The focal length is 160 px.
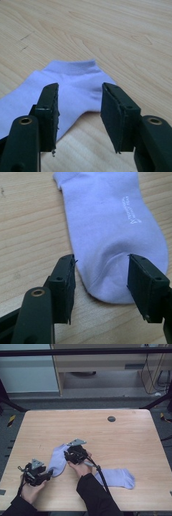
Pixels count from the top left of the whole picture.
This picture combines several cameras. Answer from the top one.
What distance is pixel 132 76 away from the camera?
0.648 ft

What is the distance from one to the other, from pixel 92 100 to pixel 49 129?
105 mm

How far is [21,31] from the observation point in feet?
0.820

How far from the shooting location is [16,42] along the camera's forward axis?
0.234 metres

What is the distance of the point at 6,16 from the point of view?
10.92 inches

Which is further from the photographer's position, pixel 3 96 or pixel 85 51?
pixel 85 51

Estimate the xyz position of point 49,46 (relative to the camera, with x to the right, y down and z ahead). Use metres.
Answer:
(-0.055, -0.060, 0.229)

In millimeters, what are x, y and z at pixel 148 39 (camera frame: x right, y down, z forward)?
(90, -67, 238)

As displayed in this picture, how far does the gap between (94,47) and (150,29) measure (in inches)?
3.75

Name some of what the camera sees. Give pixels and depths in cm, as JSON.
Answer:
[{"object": "wooden desk", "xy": [148, 43], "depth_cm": 23.4}, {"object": "lavender sock", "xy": [23, 104], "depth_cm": 16.8}]

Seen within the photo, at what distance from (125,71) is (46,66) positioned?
10.1 centimetres

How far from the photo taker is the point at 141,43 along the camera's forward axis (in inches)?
9.20

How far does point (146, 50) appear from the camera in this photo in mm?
225

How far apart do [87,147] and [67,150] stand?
1.9 centimetres

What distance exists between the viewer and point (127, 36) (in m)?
0.242

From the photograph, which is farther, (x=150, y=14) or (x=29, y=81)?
(x=150, y=14)

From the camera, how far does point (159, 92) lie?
0.185m

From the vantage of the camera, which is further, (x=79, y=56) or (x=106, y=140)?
(x=79, y=56)
